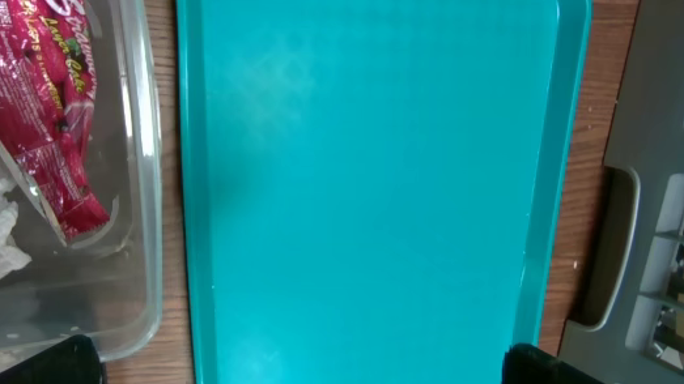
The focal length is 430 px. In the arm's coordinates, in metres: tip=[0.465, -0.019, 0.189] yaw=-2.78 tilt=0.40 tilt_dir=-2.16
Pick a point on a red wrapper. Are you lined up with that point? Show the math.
Red wrapper: pixel (5, 20)
Spot straight below the gripper: (202, 197)
Error right in the picture ~ -0.091 m
Error up in the picture ~ 0.096 m
Picture right, in the arm's axes = (cos(yaw), sin(yaw)) = (cos(-2.78), sin(-2.78)) = (-0.935, -0.354)
Picture up, in the arm's axes = (-sin(yaw), cos(yaw)) = (0.354, -0.935)
Move = error right * picture right + error up * picture up = -0.091 * (-0.935, -0.354) + 0.096 * (0.354, -0.935) = (0.119, -0.058) m
Goal = tip + move = (0.465, -0.019) + (0.119, -0.058) = (0.584, -0.077) m
Length of the move = sqrt(0.119**2 + (-0.058)**2) = 0.132 m
Lined up (within 0.02 m)? 0.132 >= 0.02, so no
